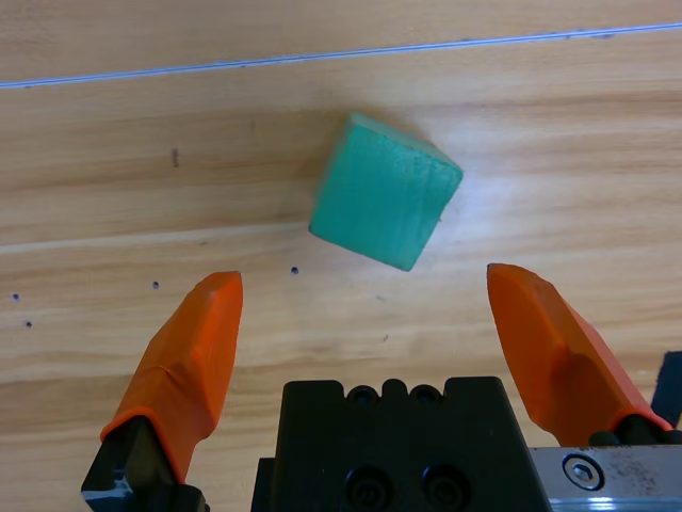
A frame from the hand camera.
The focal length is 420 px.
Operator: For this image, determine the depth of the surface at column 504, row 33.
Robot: around 0.154 m
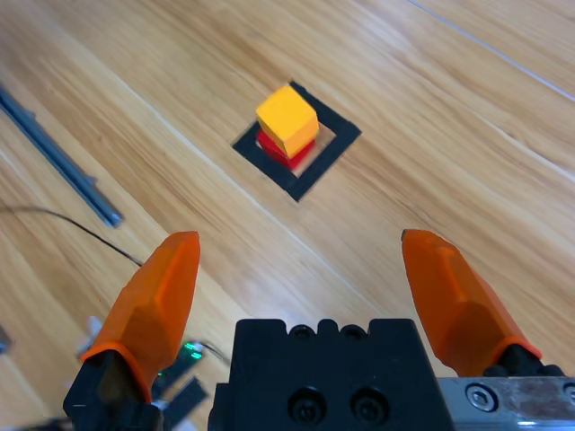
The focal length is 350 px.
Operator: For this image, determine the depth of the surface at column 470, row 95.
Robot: around 0.362 m
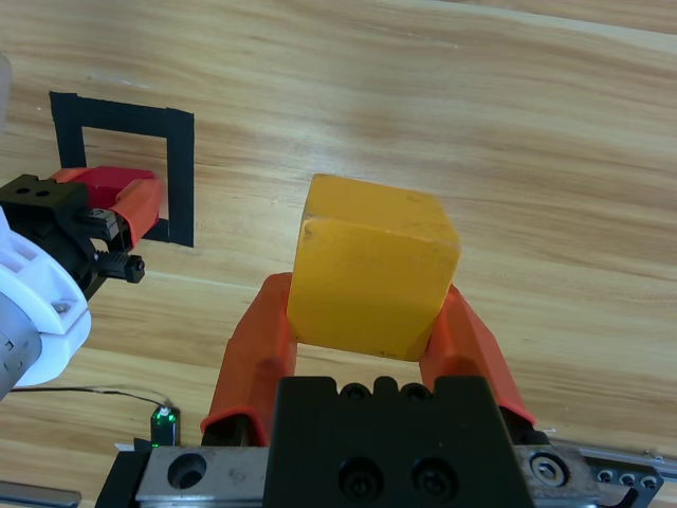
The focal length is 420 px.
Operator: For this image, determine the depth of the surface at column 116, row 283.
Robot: around 0.347 m
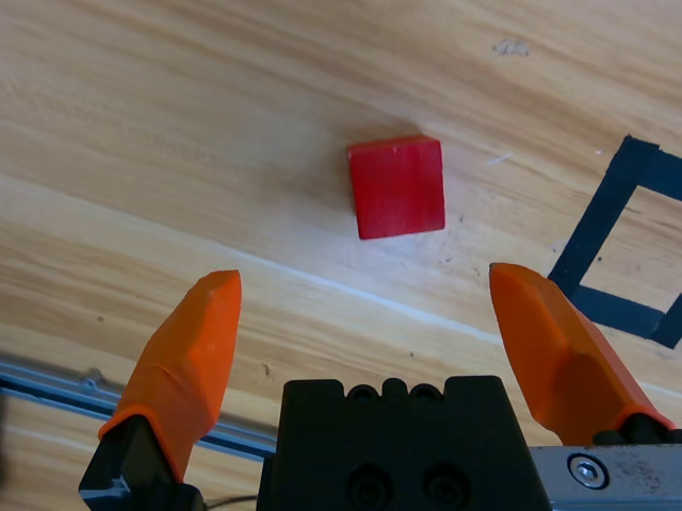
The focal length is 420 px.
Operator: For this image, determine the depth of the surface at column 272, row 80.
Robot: around 0.206 m
